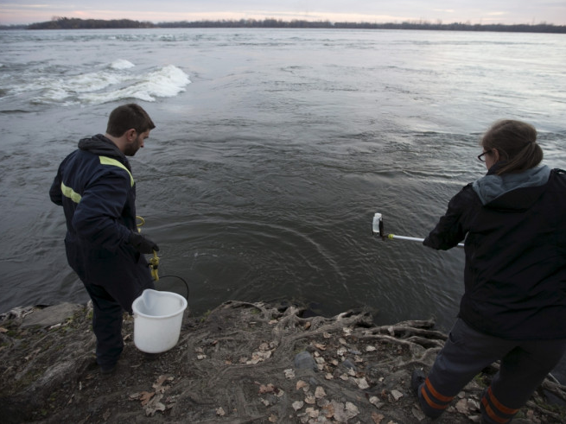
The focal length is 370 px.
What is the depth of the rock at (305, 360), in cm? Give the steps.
Opposite edges: (294, 361), (315, 361)
Physical size ≈ 23.7 cm
Size in pixels = 315 − 294 = 21 px
Depth = focal length × physical size / size in pixels = 370 × 23.7 / 21 = 417.6 cm
